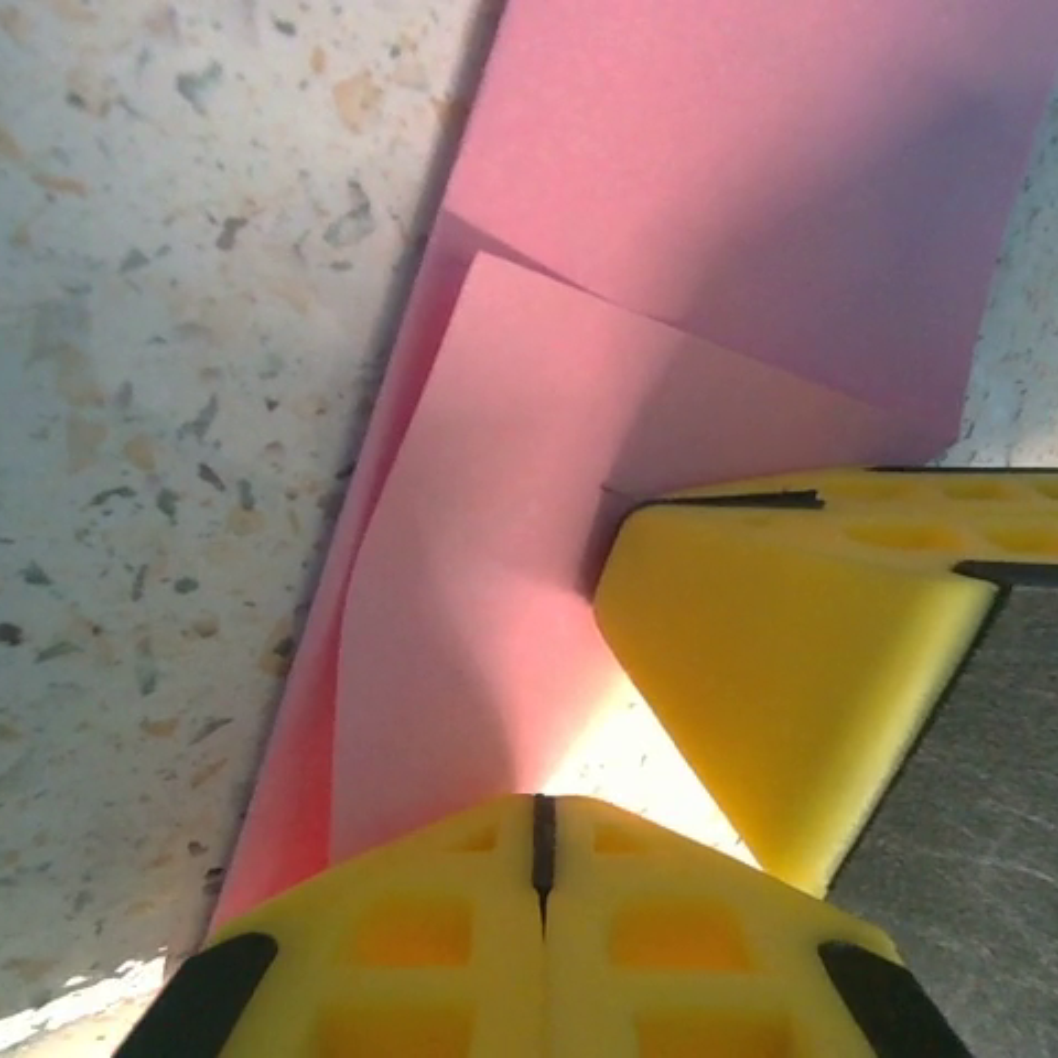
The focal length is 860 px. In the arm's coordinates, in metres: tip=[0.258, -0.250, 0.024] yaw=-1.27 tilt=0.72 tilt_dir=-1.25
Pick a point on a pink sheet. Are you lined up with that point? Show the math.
Pink sheet: pixel (781, 177)
Spot straight below the gripper: (473, 778)
Gap right in the image ≈ 0.045 m
Gap up in the image ≈ 0.065 m
Image right, in the arm's axes = (cos(yaw), sin(yaw)) = (cos(-1.27), sin(-1.27)) = (0.296, -0.955)
Image up, in the arm's axes = (-sin(yaw), cos(yaw)) = (0.955, 0.296)
Move = gap right * image right + gap up * image up = 0.045 * (0.296, -0.955) + 0.065 * (0.955, 0.296) = (0.075, -0.024) m
Goal = tip + move = (0.258, -0.250) + (0.075, -0.024) = (0.333, -0.274) m
Distance to move = sqrt(0.075^2 + (-0.024)^2) = 0.079 m
Lined up (within 0.02 m)? 0.079 >= 0.02, so no
